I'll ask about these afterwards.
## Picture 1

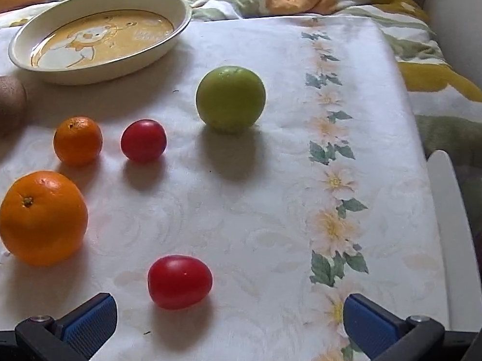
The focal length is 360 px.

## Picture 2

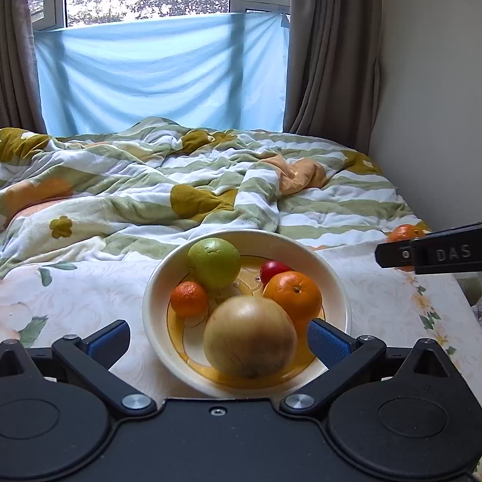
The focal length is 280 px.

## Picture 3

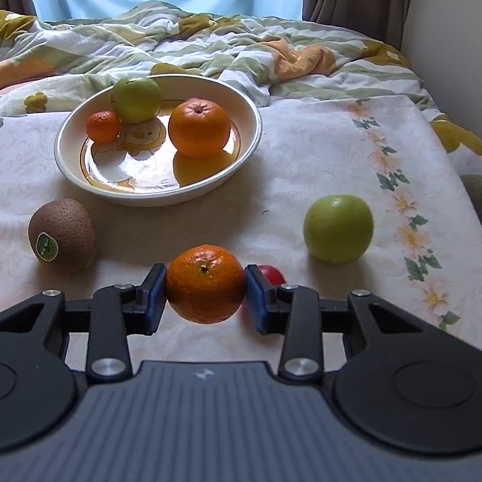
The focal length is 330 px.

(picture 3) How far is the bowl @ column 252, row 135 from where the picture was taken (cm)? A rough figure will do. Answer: 29 centimetres
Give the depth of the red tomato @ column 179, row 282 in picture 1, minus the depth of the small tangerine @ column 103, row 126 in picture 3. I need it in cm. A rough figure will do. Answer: -13 centimetres
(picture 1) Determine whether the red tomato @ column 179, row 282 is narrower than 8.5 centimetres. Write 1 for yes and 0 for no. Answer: 1
